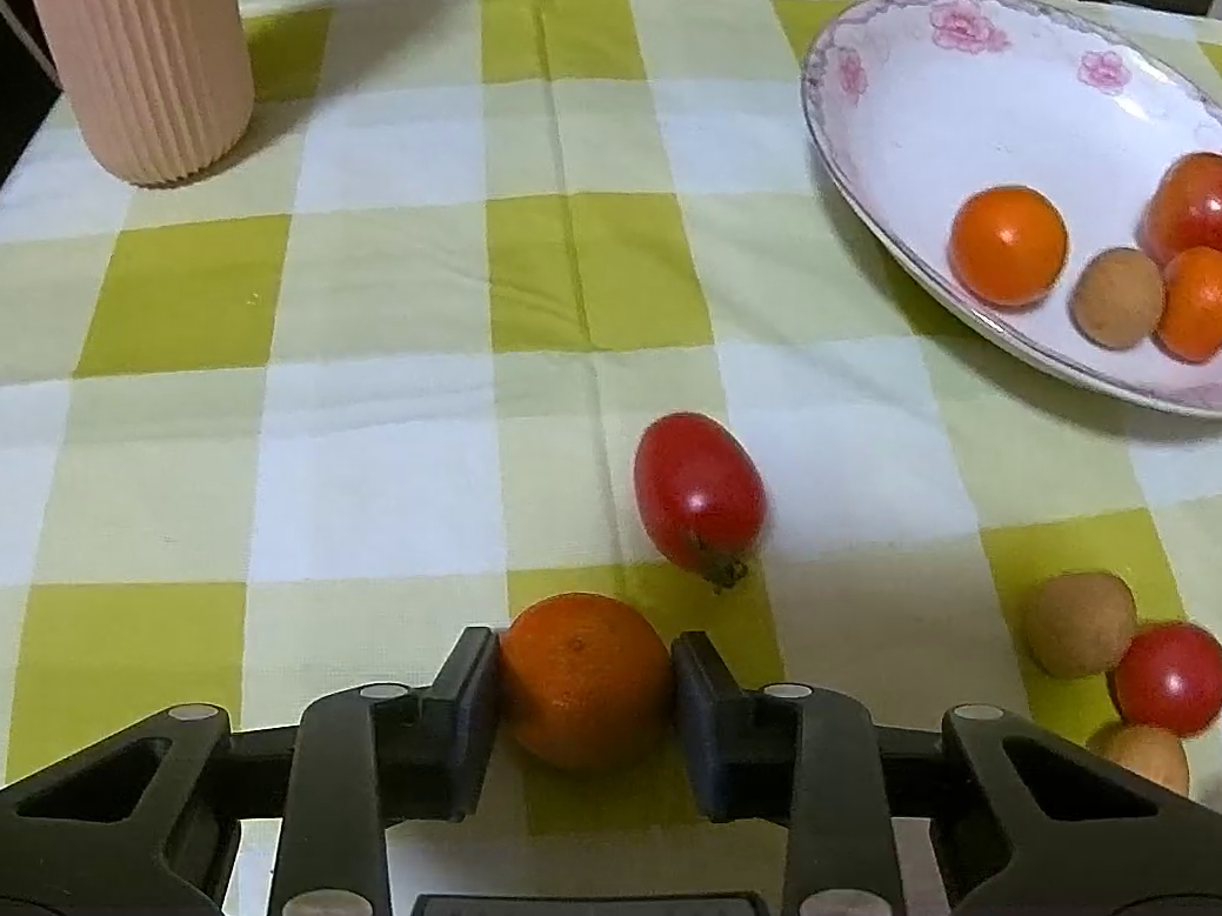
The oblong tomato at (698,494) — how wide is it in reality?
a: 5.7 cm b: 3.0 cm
b: 3.0 cm

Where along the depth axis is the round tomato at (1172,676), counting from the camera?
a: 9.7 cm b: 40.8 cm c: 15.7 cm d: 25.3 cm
c: 15.7 cm

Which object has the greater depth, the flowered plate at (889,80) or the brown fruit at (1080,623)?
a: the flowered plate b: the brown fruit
a: the flowered plate

